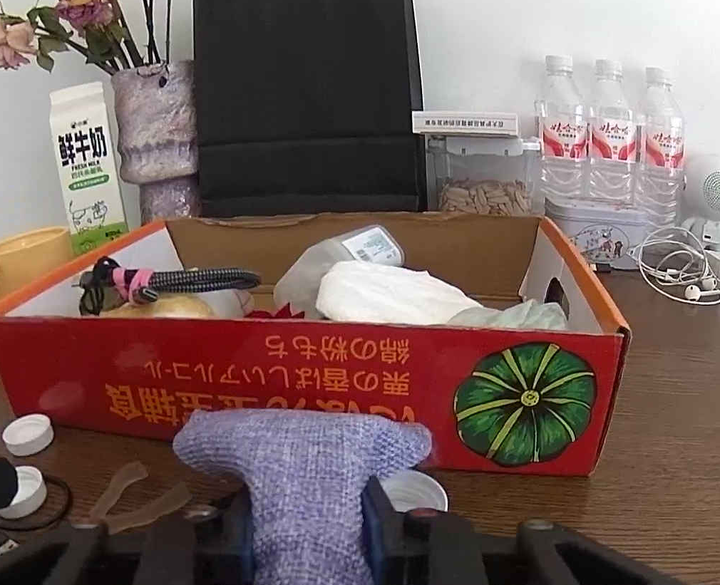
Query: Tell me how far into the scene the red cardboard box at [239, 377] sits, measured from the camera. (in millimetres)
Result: 223 mm.
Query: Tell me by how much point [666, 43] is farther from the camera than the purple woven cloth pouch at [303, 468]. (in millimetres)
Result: 413 mm.
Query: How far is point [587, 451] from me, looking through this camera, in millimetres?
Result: 207 mm.
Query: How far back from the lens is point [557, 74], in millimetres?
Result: 554 mm.
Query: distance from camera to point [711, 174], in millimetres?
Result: 513 mm.
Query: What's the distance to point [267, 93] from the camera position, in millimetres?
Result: 557 mm.
